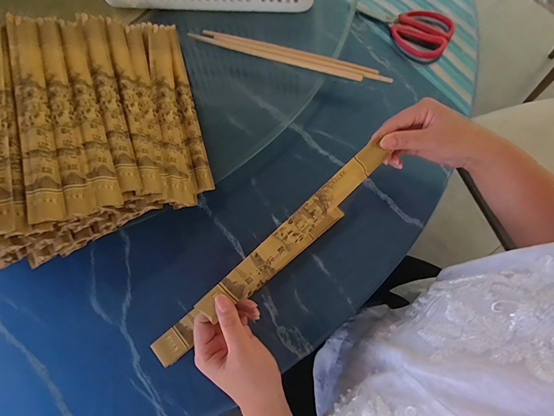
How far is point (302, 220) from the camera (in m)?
0.34
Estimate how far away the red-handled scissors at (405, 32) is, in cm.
52.0
